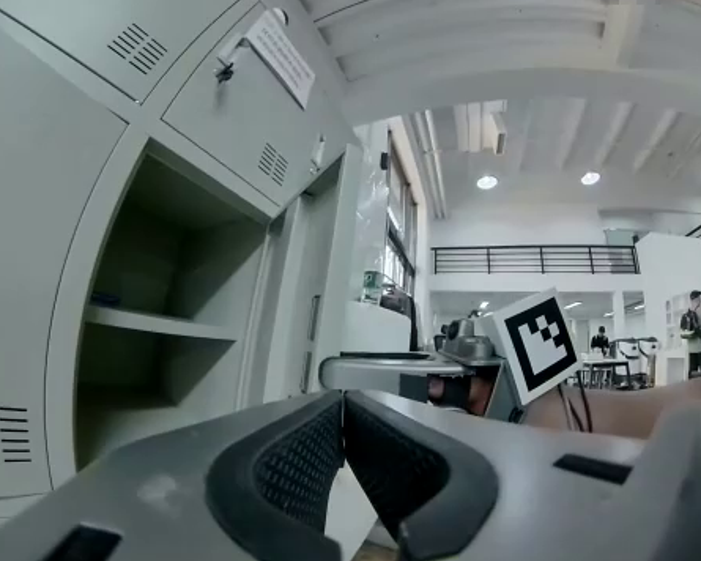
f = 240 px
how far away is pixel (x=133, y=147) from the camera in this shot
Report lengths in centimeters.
18.7 cm

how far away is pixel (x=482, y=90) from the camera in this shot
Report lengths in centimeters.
111.0 cm

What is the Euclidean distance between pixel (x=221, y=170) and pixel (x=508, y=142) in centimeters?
571.6 cm

